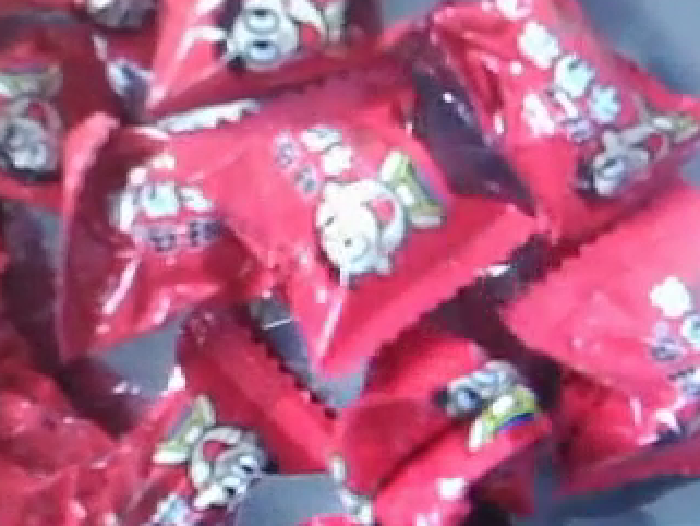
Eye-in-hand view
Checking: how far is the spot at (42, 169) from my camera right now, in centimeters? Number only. 13.4
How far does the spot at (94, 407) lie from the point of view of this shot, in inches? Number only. 6.0
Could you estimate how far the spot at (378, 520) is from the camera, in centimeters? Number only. 10.6
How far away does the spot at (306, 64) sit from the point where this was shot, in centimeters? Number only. 13.0
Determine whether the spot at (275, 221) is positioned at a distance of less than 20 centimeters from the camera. Yes.
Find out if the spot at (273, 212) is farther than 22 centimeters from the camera No.
